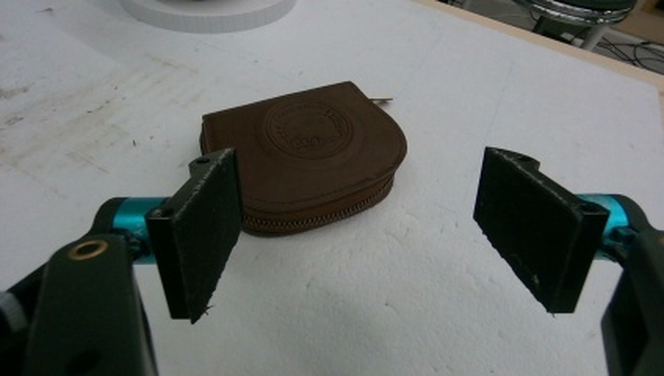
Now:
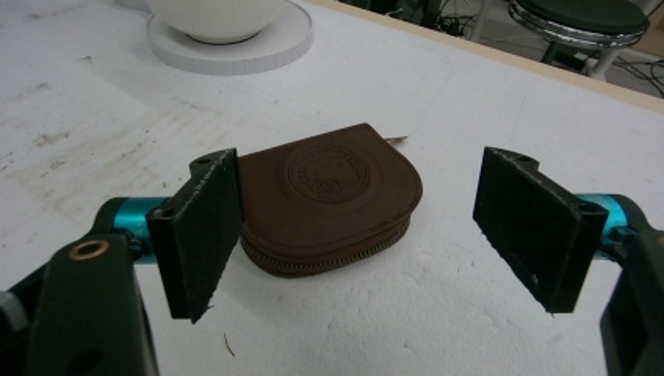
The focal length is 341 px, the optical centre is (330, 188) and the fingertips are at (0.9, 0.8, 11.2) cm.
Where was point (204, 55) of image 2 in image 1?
[179, 10]
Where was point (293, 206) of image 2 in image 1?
[271, 161]
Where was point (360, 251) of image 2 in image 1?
[342, 209]
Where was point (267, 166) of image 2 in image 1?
[243, 122]
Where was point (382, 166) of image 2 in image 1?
[366, 124]
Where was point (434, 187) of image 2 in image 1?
[419, 149]
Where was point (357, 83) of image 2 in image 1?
[342, 44]
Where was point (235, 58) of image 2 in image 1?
[212, 14]
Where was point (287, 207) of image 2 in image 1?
[264, 162]
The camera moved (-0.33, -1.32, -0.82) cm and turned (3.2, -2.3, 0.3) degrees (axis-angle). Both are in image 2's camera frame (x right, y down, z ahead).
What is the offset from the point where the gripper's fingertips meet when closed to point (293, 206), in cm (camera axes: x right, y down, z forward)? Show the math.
Same point in image 1: (271, 161)
Lens distortion: small
Corrected for the turn = (271, 161) rotated by (-3.2, 2.3, -0.3) degrees = (285, 180)
Parallax in y = 180 − 206 = -26 px
Pixels from centre = 180 − 188 = -8 px
Depth = (focal length × move down − pixels from centre × move ahead) / parallax = (341 × (-1.32) − (-8) × (-0.82)) / (-26) = (-450.12 − 6.56) / (-26) = -456.68 / (-26) = 17.6 cm
Right of the camera = (x − centre x) × depth / focal length = (293 − 330) × 17.6 / 341 = -1.9 cm
Down from the camera = (y − centre y) × depth / focal length = (206 − 188) × 17.6 / 341 = 0.9 cm
From the fingertips = (right, down, depth) − fingertips = (-1.9, 0.9, 17.6) − (0.9, 0.8, 11.2) = (-2.8, 0.1, 6.4) cm
Between the fingers? no
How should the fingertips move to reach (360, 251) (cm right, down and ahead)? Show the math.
Same point in image 1: (342, 209)
Lens distortion: small
Corrected for the turn = (342, 209) rotated by (-3.2, 2.3, -0.3) degrees = (356, 228)
Parallax in y = 228 − 251 = -23 px
Pixels from centre = 228 − 188 = 40 px
Depth = (focal length × move down − pixels from centre × move ahead) / parallax = (341 × (-1.32) − 40 × (-0.82)) / (-23) = (-450.12 − (-32.8)) / (-23) = -417.32 / (-23) = 18.1 cm
Right of the camera = (x − centre x) × depth / focal length = (360 − 330) × 18.1 / 341 = 1.6 cm
Down from the camera = (y − centre y) × depth / focal length = (251 − 188) × 18.1 / 341 = 3.3 cm
From the fingertips = (right, down, depth) − fingertips = (1.6, 3.3, 18.1) − (0.9, 0.8, 11.2) = (0.7, 2.5, 6.9) cm
Between the fingers? no
